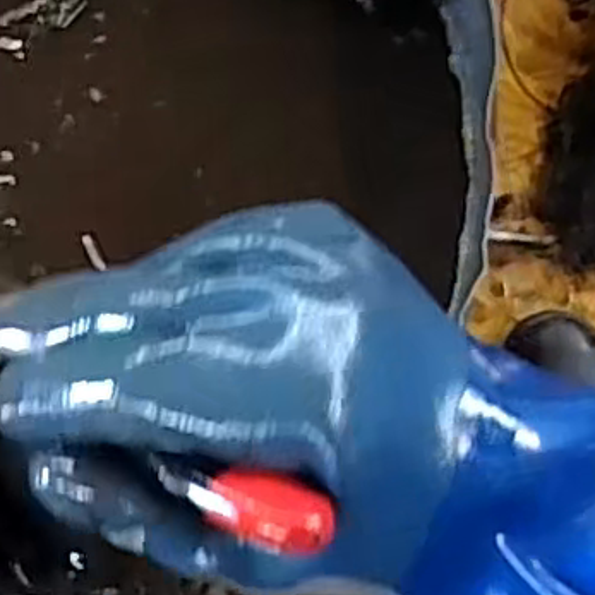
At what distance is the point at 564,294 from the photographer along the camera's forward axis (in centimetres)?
87.8

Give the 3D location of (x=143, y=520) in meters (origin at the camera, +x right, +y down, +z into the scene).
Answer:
(-0.039, 0.057, 0.276)

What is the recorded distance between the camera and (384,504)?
264mm

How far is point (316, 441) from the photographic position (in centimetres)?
25.2

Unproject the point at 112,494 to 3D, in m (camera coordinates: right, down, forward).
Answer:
(-0.047, 0.050, 0.275)

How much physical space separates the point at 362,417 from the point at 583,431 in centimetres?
6.4

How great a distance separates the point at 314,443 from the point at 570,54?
0.743 metres

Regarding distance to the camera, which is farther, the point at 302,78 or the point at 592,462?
the point at 302,78

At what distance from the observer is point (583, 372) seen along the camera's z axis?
32.17 inches

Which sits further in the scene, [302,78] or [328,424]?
[302,78]

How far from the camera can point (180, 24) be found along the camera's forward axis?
528 mm

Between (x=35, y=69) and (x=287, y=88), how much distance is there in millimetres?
123

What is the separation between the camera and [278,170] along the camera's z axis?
0.511m

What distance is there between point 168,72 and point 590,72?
1.612 ft

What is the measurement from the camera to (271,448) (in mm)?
253

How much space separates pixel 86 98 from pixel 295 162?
0.106 metres

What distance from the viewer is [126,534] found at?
277 millimetres

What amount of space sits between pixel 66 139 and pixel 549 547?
12.89 inches

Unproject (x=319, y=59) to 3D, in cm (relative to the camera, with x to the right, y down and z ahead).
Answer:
(1.1, -11.9, 53.0)

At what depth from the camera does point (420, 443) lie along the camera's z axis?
10.24 inches
